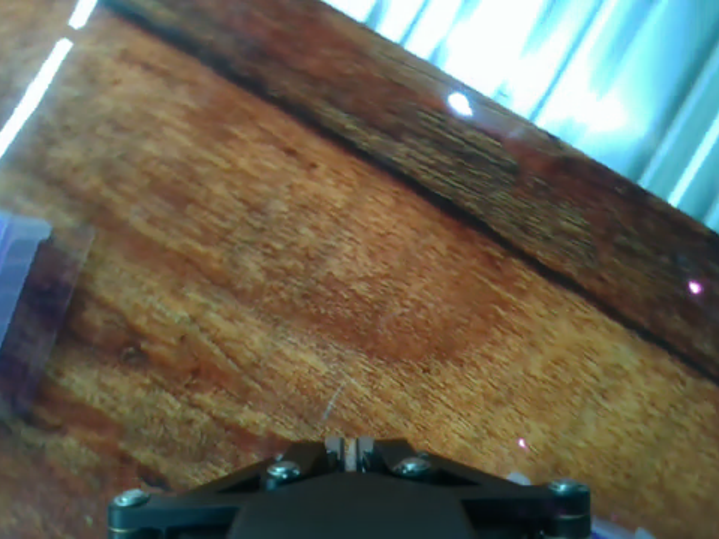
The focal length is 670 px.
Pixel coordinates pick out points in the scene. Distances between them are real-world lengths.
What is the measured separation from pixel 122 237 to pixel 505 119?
21.7 centimetres

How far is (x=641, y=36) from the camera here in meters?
0.354

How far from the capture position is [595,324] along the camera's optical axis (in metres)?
0.356

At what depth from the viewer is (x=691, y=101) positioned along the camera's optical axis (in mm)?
354

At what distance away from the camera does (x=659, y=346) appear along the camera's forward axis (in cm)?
35.4

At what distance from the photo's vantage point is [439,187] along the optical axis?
1.181ft

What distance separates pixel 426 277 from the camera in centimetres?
36.1

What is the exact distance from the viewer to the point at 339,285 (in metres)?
0.364

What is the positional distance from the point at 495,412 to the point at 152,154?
23.1cm

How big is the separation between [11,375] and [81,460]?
0.061 metres

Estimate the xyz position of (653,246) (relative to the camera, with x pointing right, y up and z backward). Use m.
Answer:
(0.153, 0.012, -0.354)

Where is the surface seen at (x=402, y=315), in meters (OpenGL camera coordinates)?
(0.023, -0.024, -0.362)

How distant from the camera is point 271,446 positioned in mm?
367

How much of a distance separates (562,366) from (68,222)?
27.8cm

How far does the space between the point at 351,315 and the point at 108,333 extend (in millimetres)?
133

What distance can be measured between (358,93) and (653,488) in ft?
0.850

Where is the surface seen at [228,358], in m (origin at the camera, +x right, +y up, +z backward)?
(-0.071, -0.048, -0.368)

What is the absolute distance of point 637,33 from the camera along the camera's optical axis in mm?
355
